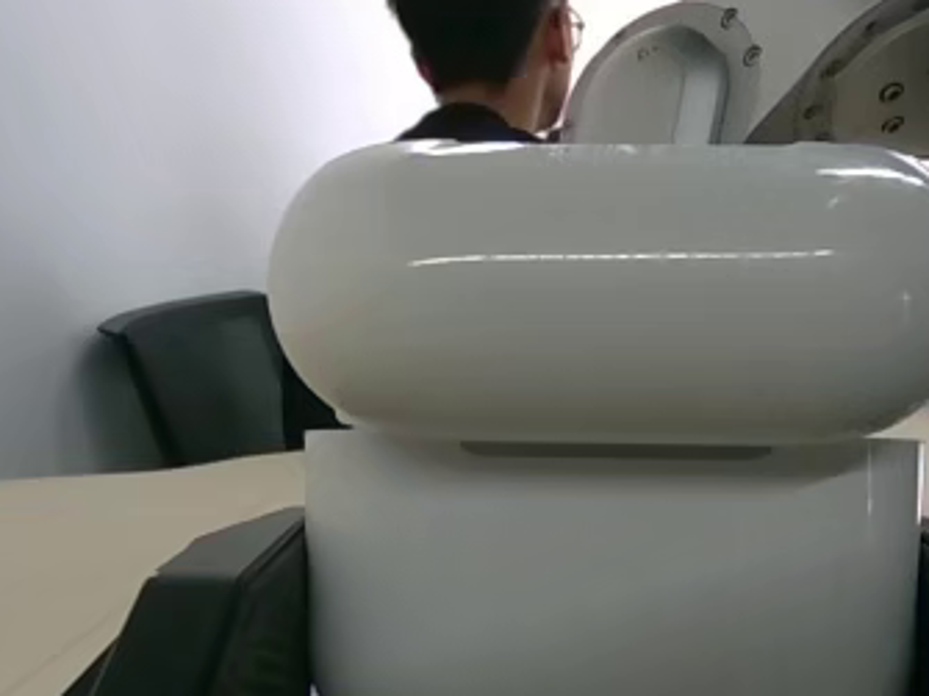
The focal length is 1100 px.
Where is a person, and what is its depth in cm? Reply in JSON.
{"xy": [470, 6], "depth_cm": 95.0}
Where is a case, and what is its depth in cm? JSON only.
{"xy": [611, 506], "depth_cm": 8.6}
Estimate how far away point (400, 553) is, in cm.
8.8
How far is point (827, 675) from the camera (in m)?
0.09
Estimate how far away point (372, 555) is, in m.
0.09
